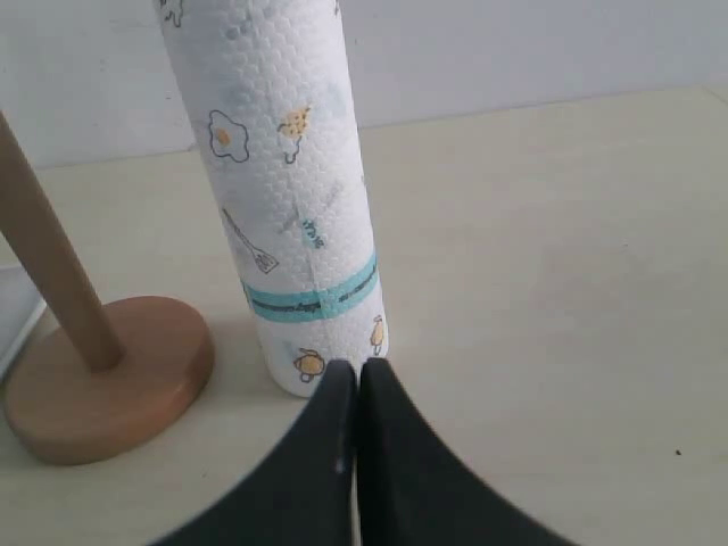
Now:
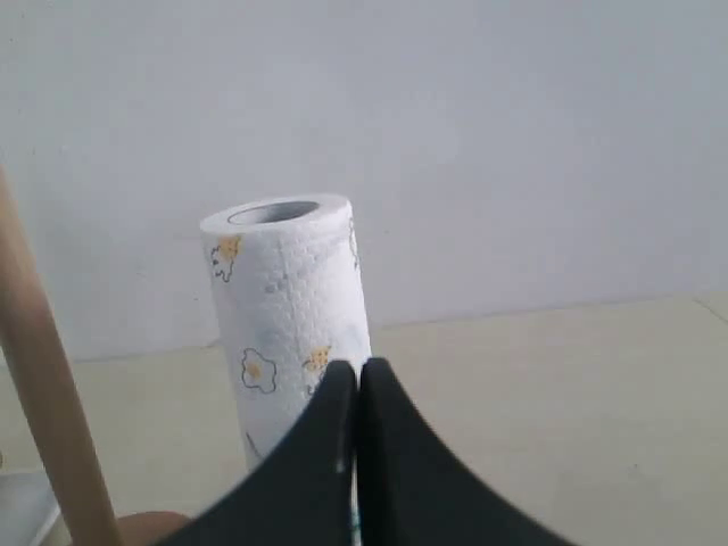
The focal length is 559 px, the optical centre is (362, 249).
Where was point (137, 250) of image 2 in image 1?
[91, 41]
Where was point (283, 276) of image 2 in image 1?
[247, 17]
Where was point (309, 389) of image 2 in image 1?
[287, 157]
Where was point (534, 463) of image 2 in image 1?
[520, 247]
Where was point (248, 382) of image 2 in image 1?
[218, 151]
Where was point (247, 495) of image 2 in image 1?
on the gripper
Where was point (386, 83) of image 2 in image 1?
out of view
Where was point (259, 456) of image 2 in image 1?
[239, 232]
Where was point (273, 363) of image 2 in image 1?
[243, 127]
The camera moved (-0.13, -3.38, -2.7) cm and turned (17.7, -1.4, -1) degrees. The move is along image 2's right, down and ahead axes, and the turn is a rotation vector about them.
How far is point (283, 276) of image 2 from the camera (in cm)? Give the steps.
Match in image 1: (247, 17)
Lens distortion: small
Corrected for the turn = (247, 17) rotated by (-17.7, 1.4, 1) degrees = (271, 201)
Shift in y = 201 - 276 = -75 px
Pixels from centre = 201 - 249 = -48 px
Depth = (focal length * move down - pixels from centre * move ahead) / shift = (559 * (-3.38) - (-48) * (-2.7)) / (-75) = (-1889.42 - 129.6) / (-75) = -2019.02 / (-75) = 26.9 cm
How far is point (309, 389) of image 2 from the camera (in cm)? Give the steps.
Match in image 1: (287, 157)
Lens distortion: small
Corrected for the turn = (287, 157) rotated by (-17.7, 1.4, 1) degrees = (301, 330)
Shift in y = 330 - 389 = -59 px
Pixels from centre = 330 - 249 = 81 px
Depth = (focal length * move down - pixels from centre * move ahead) / shift = (559 * (-3.38) - 81 * (-2.7)) / (-59) = (-1889.42 - (-218.7)) / (-59) = -1670.72 / (-59) = 28.3 cm
